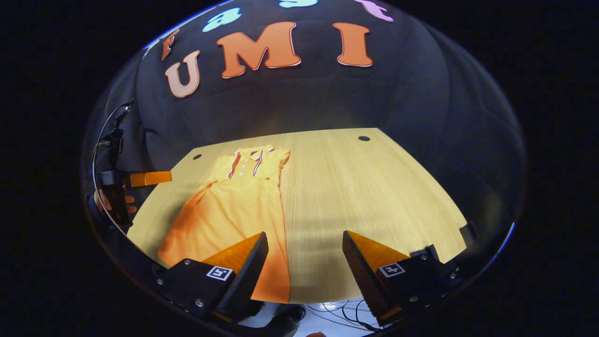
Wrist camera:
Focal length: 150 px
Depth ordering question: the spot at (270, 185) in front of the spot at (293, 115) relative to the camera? Yes.
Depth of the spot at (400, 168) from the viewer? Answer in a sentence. The distance between the camera and the spot at (400, 168) comes out to 39.2cm.
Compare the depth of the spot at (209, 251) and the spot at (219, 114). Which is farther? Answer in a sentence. Of the spot at (209, 251) and the spot at (219, 114), the more distant from the viewpoint is the spot at (219, 114).
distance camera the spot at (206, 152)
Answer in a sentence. The distance from the camera to the spot at (206, 152) is 67.1cm.
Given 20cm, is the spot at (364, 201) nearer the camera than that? No.
